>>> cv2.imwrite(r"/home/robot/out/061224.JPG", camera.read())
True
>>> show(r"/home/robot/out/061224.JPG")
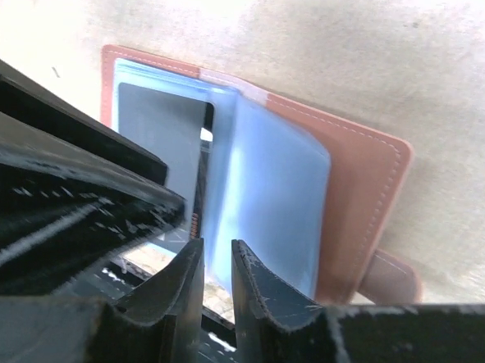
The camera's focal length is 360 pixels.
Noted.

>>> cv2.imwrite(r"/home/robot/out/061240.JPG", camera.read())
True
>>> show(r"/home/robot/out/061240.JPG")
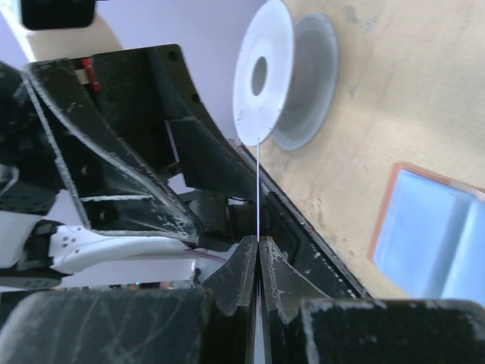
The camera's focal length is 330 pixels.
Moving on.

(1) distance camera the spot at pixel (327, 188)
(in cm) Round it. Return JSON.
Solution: {"result_cm": 41}
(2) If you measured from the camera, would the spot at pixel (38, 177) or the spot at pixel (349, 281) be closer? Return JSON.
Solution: {"result": "spot at pixel (38, 177)"}
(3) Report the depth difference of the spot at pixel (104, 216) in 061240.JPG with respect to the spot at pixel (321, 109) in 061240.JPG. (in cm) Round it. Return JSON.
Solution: {"result_cm": -22}
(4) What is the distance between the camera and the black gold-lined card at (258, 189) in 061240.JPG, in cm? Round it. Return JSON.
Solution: {"result_cm": 20}
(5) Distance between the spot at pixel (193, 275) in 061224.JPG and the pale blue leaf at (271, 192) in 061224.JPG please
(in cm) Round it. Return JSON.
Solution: {"result_cm": 6}
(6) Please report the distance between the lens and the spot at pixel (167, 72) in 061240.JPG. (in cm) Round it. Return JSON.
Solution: {"result_cm": 22}
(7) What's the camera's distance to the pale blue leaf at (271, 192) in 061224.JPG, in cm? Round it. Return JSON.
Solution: {"result_cm": 15}
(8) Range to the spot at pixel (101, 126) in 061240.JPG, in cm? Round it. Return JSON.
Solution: {"result_cm": 18}
